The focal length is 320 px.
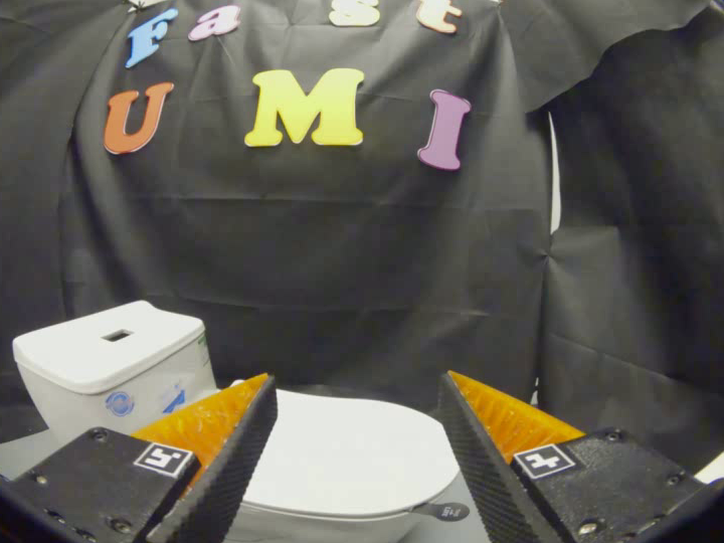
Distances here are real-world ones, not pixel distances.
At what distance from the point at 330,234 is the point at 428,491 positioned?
845 mm

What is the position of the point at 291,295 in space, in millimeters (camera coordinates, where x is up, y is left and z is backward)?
(-91, 234, -1053)

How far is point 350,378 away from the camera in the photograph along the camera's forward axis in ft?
3.687

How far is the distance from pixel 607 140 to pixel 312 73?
93.9 cm

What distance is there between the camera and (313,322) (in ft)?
3.526

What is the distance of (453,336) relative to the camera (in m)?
1.059

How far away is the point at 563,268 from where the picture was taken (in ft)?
2.866

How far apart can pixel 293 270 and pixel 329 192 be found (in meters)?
0.310

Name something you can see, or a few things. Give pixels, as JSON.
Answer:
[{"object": "white toilet", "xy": [337, 530]}]

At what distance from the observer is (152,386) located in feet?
1.308

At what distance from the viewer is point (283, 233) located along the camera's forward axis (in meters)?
1.007

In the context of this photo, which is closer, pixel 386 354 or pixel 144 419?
pixel 144 419

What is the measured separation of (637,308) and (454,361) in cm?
65.3

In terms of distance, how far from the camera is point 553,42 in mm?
571

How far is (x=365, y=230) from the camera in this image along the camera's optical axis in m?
1.007

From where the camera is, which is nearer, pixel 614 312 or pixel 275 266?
pixel 614 312

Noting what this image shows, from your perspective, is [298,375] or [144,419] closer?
[144,419]

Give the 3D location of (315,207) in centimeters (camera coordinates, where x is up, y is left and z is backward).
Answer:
(22.8, 14.7, -98.9)
